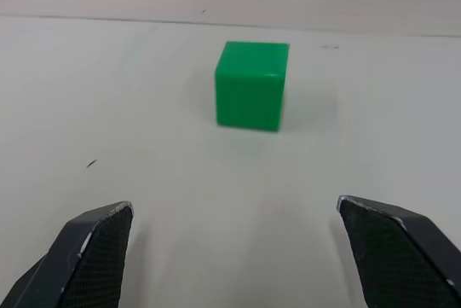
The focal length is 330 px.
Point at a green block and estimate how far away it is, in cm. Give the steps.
Pixel: (251, 84)
Edge pixels: (244, 128), (254, 42)
Span in the image = √((254 - 244)² + (128 - 42)²) = 87 px
Real span ≈ 3.9 cm
Depth = focal length × real span / span in the image = 330 × 3.9 / 87 = 14.8 cm
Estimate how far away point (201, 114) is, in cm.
16.6
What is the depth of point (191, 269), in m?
0.108
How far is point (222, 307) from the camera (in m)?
0.097
